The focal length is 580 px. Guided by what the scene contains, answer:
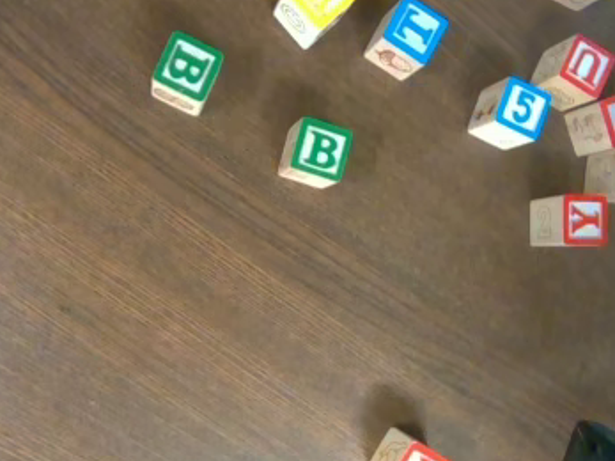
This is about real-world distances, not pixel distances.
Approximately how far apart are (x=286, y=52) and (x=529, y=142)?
0.169 m

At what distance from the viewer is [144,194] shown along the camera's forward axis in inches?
12.88

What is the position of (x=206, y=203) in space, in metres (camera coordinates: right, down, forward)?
(-0.060, -0.016, 0.336)

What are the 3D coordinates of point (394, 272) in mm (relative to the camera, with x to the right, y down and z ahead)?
(53, 26, 365)

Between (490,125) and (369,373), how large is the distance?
0.166 m

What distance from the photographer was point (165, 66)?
0.305 m

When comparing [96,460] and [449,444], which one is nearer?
[96,460]

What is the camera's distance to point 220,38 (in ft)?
1.131

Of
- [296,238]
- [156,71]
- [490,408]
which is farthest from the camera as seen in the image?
[490,408]

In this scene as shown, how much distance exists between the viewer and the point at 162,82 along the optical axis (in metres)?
0.305

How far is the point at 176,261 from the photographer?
0.330 meters

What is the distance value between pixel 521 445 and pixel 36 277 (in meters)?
0.321

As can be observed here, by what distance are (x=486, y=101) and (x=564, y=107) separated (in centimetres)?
5.9

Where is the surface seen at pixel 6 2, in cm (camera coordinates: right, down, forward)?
(-16.9, -12.8, 31.3)

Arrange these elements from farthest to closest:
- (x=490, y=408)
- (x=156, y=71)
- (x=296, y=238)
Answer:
(x=490, y=408), (x=296, y=238), (x=156, y=71)

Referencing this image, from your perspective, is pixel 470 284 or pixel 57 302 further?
pixel 470 284

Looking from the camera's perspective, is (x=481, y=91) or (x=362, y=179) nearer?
(x=362, y=179)

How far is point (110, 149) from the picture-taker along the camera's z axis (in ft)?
1.062

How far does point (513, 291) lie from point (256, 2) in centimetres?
24.3

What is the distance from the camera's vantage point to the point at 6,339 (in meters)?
0.302

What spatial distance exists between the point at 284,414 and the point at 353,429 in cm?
4.5

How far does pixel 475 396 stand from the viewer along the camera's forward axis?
37.5 cm

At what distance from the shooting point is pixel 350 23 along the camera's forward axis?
36.7 cm
